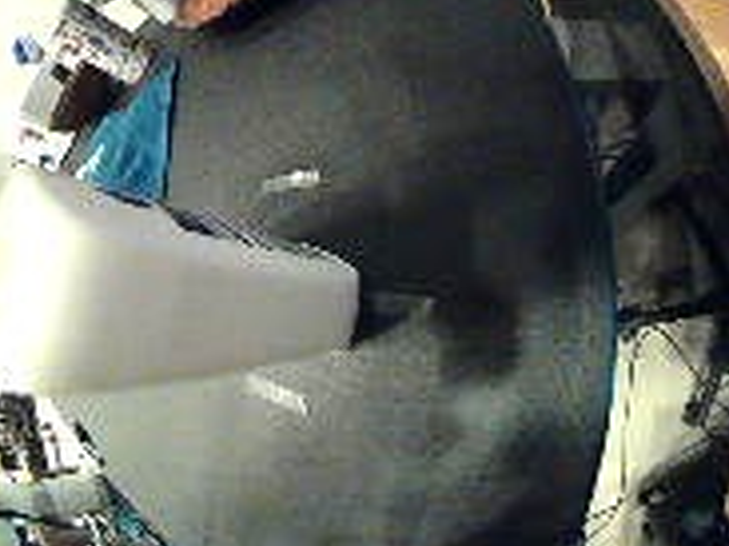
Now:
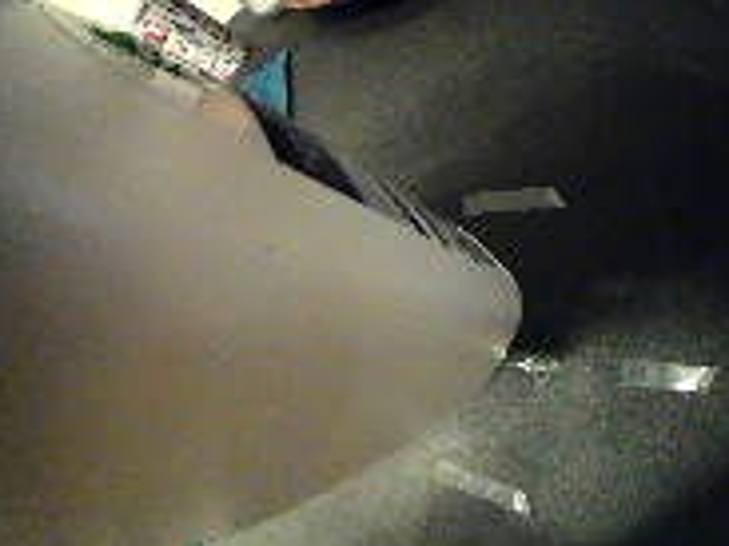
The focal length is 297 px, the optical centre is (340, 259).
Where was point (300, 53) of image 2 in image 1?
[191, 59]
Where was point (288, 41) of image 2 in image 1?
[181, 51]
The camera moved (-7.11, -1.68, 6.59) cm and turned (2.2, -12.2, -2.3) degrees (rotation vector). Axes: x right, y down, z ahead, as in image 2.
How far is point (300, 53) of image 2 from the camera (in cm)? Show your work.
In image 1: (191, 59)
Lens distortion: too large to triangulate
Depth by eye ≈ 28.4 cm
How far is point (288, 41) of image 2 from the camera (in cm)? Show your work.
In image 1: (181, 51)
Lens distortion: too large to triangulate
Depth by eye ≈ 31.2 cm
